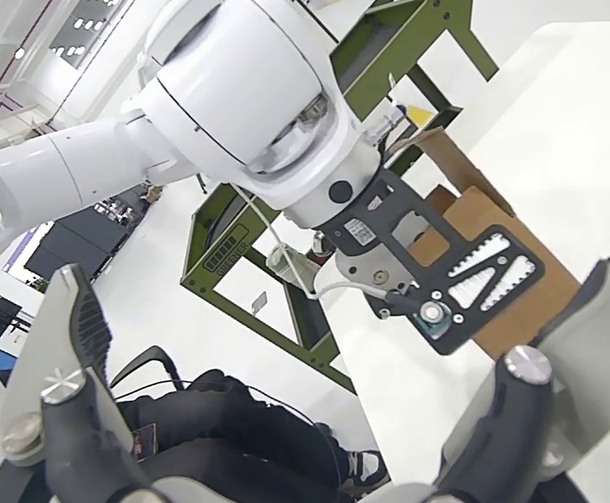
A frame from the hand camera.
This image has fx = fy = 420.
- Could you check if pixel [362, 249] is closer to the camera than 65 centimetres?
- yes
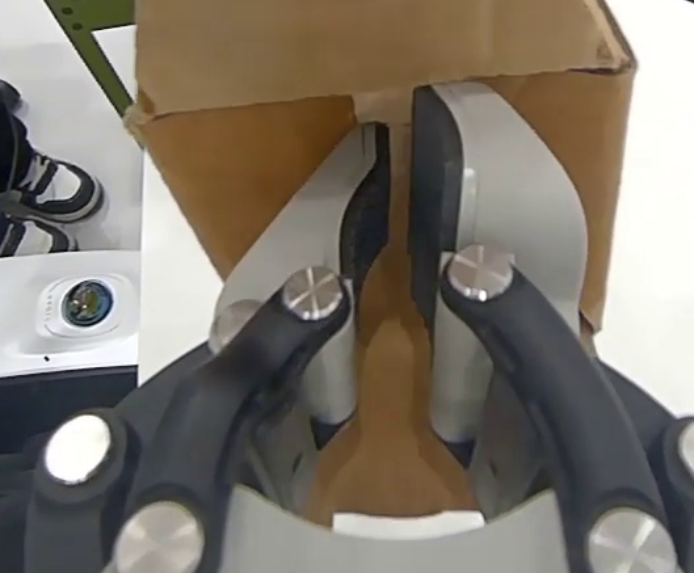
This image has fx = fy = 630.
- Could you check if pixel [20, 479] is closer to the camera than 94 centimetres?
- yes
